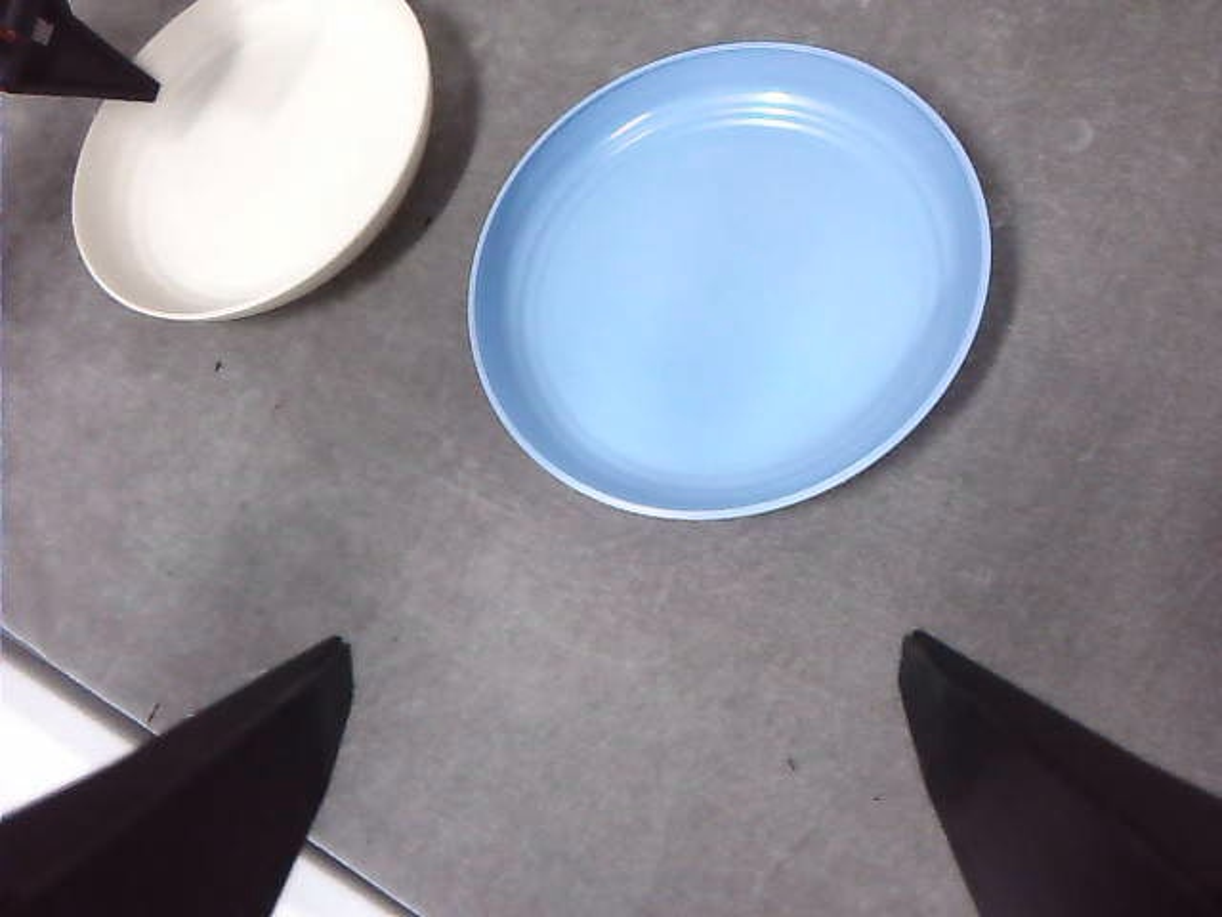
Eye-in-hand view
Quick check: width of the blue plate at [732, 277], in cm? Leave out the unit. 19.8
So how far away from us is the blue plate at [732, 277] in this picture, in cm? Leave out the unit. 35.2
